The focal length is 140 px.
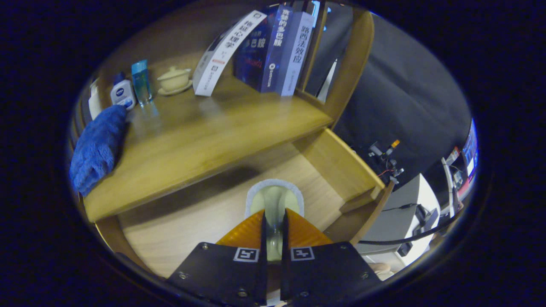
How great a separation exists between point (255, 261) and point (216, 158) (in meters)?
0.121

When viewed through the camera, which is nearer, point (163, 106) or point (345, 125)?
point (163, 106)

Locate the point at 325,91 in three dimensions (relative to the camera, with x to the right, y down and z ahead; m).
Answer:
(0.385, -0.596, 0.909)

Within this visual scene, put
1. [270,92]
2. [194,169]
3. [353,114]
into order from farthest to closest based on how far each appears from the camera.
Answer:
[353,114]
[270,92]
[194,169]

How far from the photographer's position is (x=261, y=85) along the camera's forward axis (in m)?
0.241

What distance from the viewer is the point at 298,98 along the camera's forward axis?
0.898 ft

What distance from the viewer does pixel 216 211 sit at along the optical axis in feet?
0.708

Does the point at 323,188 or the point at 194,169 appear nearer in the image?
the point at 194,169

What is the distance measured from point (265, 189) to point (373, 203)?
0.169 m

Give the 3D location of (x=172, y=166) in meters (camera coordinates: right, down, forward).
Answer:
(-0.112, 0.010, 0.122)

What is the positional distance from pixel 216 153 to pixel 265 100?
16.7cm

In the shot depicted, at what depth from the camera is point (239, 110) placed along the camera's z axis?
8.39 inches

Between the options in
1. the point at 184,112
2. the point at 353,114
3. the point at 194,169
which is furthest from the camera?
the point at 353,114

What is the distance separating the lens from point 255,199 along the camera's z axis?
0.155 meters

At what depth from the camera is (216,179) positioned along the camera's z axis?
25.4 cm

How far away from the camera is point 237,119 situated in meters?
0.196

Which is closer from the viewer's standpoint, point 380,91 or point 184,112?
point 184,112

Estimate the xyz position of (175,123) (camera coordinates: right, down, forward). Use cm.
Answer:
(-15.2, -6.2, 16.8)

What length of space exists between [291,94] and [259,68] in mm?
96

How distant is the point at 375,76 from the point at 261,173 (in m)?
0.949

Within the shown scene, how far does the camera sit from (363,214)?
0.549ft

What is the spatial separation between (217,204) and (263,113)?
0.654 ft

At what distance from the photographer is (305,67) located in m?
0.217
